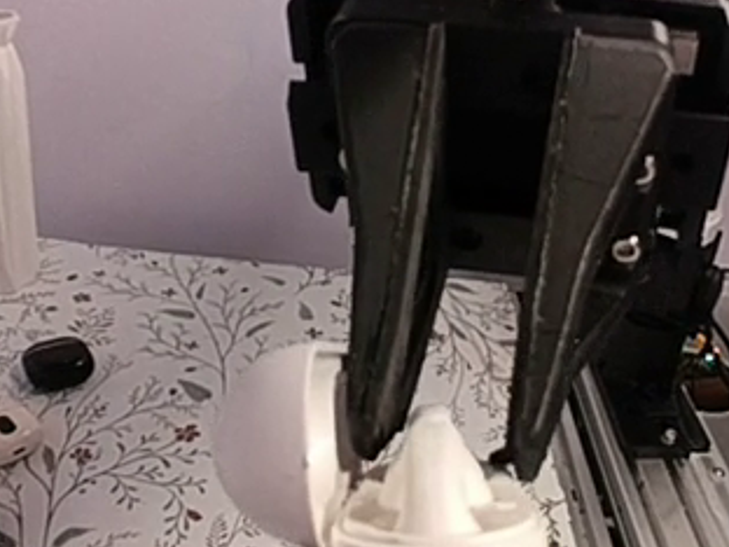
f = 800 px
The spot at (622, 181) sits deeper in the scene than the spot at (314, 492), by 5 cm.
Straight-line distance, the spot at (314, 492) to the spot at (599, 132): 9 cm.
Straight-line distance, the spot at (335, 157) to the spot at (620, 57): 8 cm.
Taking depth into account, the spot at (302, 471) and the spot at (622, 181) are 8 cm apart.
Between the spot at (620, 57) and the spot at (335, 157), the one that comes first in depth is the spot at (620, 57).
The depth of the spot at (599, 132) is 14 cm.
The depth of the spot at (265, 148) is 77 cm.
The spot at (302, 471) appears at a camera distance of 8 cm.
